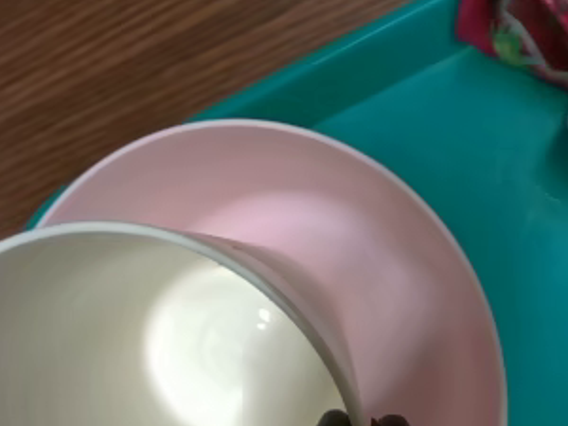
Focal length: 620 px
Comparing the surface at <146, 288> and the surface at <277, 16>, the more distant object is the surface at <277, 16>.
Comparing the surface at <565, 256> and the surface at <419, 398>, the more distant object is the surface at <565, 256>.
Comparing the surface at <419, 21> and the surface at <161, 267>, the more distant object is the surface at <419, 21>.
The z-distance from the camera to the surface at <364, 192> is 0.130 meters.
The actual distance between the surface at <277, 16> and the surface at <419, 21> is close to 0.050 meters.
